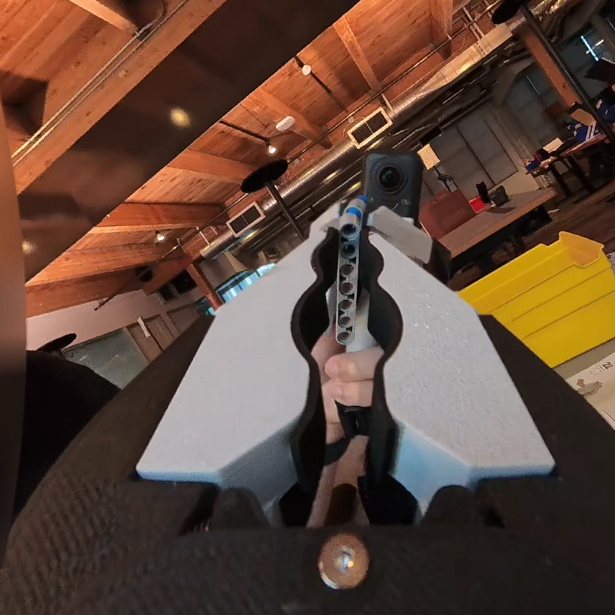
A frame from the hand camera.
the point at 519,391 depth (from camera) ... 7 cm.
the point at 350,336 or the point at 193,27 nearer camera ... The point at 350,336.
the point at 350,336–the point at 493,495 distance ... 10 cm.
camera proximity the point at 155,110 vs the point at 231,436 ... The point at 231,436.
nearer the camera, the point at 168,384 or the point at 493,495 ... The point at 493,495.
